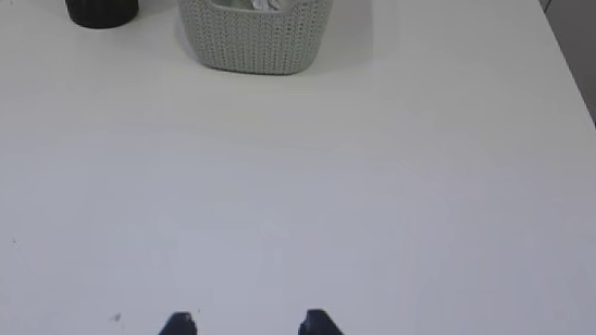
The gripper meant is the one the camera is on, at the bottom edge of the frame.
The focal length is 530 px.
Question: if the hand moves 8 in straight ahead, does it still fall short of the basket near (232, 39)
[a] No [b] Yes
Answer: [b]

